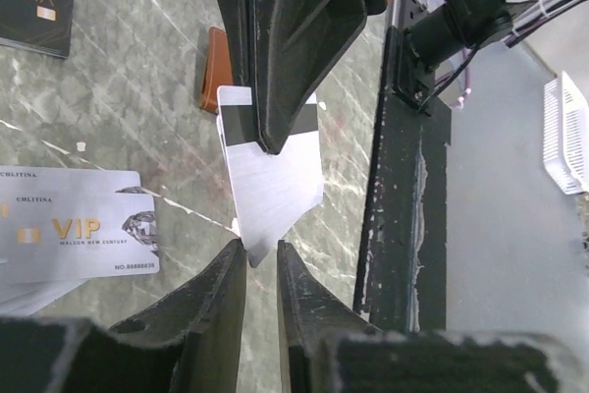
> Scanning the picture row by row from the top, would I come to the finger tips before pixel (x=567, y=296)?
Yes.
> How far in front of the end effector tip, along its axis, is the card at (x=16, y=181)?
Approx. 8 cm.
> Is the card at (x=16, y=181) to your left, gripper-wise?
Yes.
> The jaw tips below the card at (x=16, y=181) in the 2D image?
Yes.
